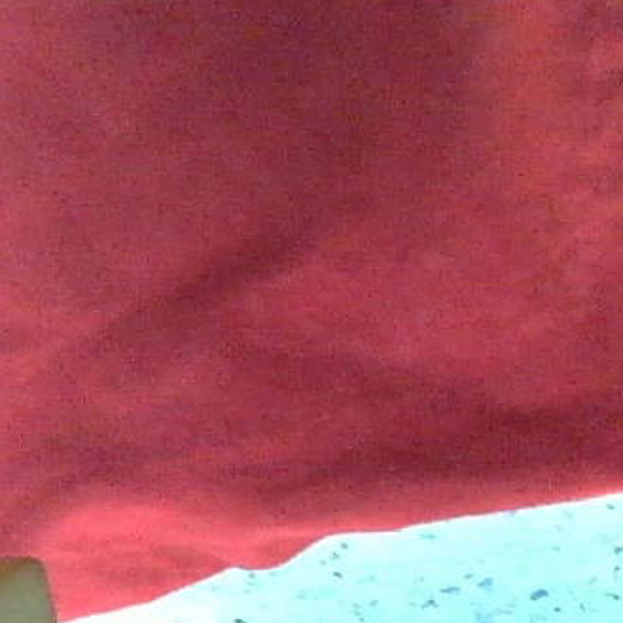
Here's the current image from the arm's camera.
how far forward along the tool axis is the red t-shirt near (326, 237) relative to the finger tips 3.7 cm
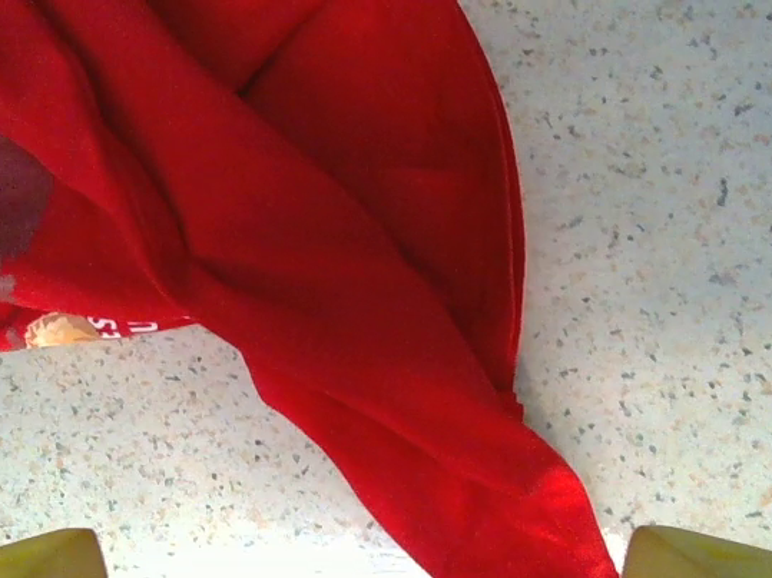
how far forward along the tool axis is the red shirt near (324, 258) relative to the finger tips 8.3 cm
